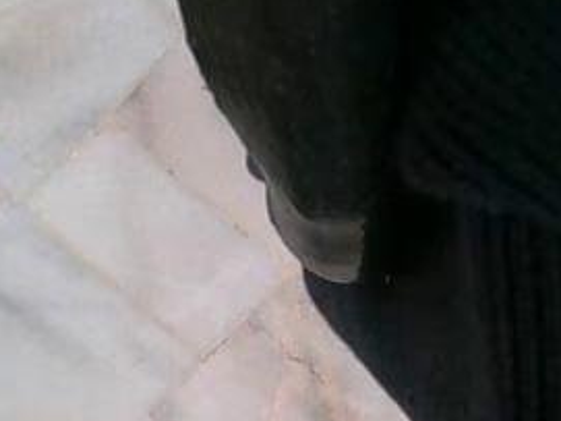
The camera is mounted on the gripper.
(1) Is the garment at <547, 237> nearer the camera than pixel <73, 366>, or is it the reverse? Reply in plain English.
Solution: I'd say the garment at <547, 237>.
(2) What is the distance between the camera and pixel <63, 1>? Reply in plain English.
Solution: Close to 87.9cm.
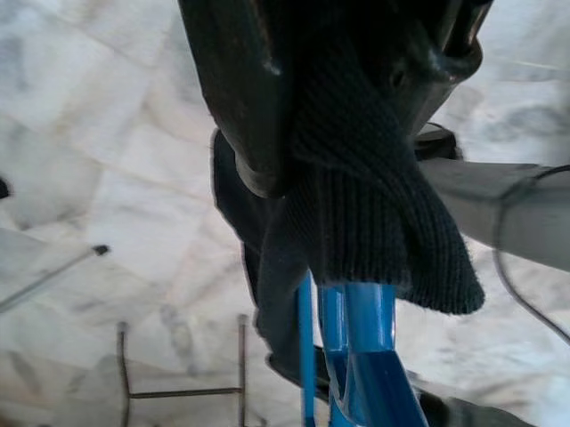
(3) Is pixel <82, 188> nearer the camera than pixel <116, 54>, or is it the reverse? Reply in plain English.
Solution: I'd say pixel <116, 54>.
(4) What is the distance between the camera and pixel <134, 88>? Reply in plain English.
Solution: Close to 81.2cm.
